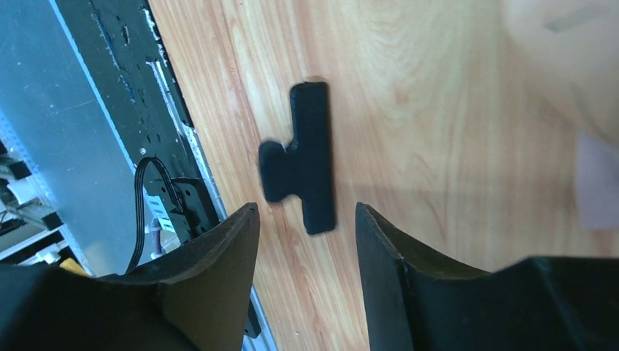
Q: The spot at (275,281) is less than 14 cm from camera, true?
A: no
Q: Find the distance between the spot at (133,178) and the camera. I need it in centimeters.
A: Its depth is about 35.0 cm.
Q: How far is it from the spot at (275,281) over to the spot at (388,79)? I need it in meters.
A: It comes to 0.217 m.
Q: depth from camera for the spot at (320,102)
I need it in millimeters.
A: Estimated at 177 mm.
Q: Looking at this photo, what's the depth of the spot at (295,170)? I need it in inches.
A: 8.0 in from the camera.
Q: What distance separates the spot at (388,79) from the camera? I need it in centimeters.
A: Depth: 15.4 cm.
